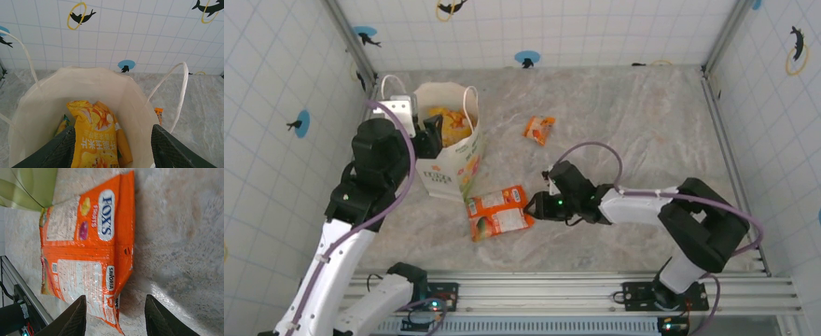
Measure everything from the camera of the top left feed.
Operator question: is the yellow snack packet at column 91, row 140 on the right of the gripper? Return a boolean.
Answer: false
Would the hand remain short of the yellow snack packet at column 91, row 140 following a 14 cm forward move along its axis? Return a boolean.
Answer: false
